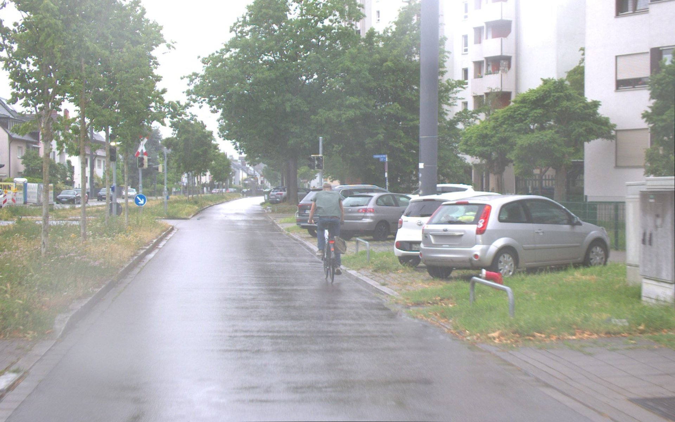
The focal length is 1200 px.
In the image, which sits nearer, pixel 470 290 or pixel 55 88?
pixel 470 290

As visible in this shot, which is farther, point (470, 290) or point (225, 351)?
point (470, 290)

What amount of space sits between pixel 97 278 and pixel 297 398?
338 inches

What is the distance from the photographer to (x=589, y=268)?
19.0 m

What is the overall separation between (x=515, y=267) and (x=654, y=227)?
501cm

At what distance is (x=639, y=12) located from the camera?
4434 centimetres

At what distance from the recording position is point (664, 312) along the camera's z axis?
1291cm

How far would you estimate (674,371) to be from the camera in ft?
33.7

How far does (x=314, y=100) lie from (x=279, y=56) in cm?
415

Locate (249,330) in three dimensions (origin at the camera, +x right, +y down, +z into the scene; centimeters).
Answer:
(-94, 133, 1306)

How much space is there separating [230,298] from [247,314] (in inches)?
74.2

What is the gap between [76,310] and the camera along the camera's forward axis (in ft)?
44.8

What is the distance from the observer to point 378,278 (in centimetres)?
2078

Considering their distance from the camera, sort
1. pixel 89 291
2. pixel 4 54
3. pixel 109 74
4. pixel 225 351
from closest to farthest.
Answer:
pixel 225 351
pixel 89 291
pixel 4 54
pixel 109 74

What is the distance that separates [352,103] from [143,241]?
4727 cm

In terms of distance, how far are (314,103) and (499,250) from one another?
54.7 metres

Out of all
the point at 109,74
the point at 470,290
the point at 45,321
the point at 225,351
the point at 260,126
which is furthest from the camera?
the point at 260,126

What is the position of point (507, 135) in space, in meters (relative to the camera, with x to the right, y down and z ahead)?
(7.00, -2.85, 48.88)

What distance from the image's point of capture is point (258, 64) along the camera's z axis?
77722mm

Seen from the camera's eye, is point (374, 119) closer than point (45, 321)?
No

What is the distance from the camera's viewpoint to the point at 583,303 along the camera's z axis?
47.2 ft

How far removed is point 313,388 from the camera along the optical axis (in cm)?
915

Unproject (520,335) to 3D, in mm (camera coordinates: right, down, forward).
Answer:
(1912, 1320, 12417)
